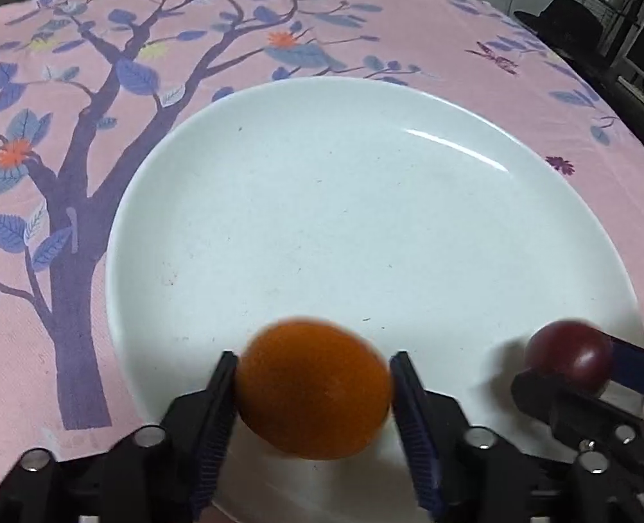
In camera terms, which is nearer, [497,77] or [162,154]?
[162,154]

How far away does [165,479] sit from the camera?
0.066 meters

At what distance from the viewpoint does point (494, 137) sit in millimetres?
232

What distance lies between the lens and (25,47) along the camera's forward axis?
0.246 m

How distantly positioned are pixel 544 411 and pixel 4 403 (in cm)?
20.6

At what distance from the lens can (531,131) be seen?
0.301 m

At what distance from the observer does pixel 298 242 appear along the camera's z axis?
0.180 m

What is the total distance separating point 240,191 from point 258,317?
67 mm

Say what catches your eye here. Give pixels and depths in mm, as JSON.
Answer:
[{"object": "white plate", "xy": [383, 202], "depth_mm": 207}, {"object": "plum", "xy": [569, 355], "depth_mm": 121}]

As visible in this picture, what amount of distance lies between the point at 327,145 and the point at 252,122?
0.148 ft

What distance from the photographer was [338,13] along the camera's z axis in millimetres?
368

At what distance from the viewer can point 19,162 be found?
7.12 inches

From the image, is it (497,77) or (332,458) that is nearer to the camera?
(332,458)

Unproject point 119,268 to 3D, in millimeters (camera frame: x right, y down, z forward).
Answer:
(-70, 2, 124)

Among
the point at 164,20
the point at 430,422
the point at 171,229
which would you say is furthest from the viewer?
the point at 164,20

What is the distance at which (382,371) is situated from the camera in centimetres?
10.0

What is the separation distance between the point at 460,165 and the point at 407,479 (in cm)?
18.4

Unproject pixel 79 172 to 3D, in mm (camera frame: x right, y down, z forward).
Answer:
(-132, -49, 183)
